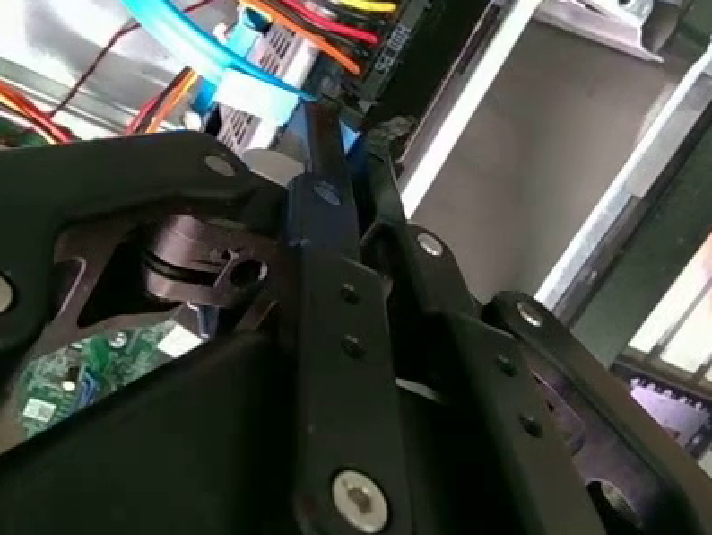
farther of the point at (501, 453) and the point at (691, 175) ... point at (691, 175)
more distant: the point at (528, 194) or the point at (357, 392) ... point at (528, 194)
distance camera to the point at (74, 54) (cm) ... 28.3
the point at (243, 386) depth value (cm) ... 8.1
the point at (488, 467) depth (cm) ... 8.2
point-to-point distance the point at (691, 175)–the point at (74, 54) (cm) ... 23.6
